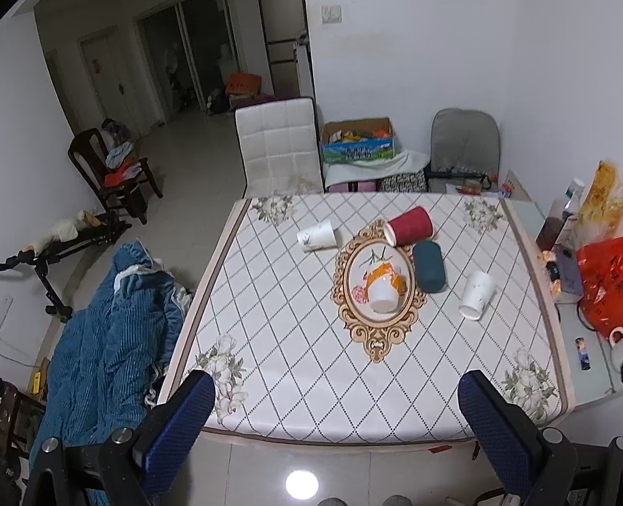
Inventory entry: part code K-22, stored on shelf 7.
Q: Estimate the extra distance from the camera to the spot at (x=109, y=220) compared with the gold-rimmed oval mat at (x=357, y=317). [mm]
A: approximately 1496 millimetres
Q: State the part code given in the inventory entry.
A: K-22
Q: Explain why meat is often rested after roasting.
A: Resting lets the juices settle back into the meat, so less is lost when it is carved.
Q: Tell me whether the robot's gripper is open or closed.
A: Open
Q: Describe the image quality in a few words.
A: Slightly soft, but mostly clear
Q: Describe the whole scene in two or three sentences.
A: A table with a white, diamond-patterned cover stands in a white-walled room, with several cups on it, some lying on their sides. Chairs and an open cardboard box are behind it, and a heap of blue fabric is to the left. A doorway at the back leads to a dimmer area, and two dark gripper parts show at the bottom.
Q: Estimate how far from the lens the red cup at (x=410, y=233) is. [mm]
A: approximately 691 millimetres
